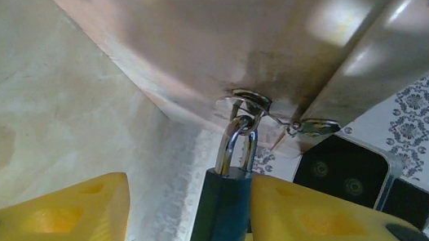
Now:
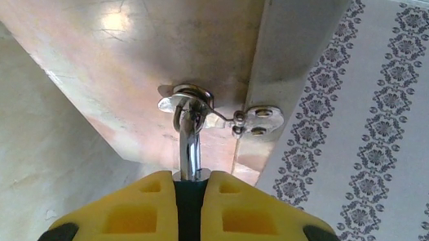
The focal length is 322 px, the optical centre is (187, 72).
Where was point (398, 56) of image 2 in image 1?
hidden
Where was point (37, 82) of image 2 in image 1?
[125, 116]
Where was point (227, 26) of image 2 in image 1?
moved
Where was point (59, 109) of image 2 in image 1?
[139, 137]
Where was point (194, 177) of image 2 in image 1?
on the gripper
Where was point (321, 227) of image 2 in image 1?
on the gripper
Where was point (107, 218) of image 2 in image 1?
on the gripper
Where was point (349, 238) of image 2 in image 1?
hidden
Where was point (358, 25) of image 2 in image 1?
out of view
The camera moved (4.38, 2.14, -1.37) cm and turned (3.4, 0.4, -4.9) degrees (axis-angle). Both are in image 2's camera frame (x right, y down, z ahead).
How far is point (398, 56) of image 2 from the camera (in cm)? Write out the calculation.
Match in image 1: hidden, so can't triangulate
Depth by eye ≈ 66.9 cm
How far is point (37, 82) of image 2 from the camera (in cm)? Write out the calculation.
Match in image 1: (125, 116)
Lens distortion: small
With the camera's turn undone = (125, 116) rotated by (-3.4, -0.4, 4.9) degrees = (118, 130)
Parallax in x = 118 - 37 = 81 px
Pixels from centre = 118 - 187 = -69 px
Depth = (focal length * move right - pixels from centre * move ahead) / parallax = (322 * 4.38 - (-69) * (-1.37)) / 81 = (1410.36 - 94.53) / 81 = 1315.83 / 81 = 16.2 cm
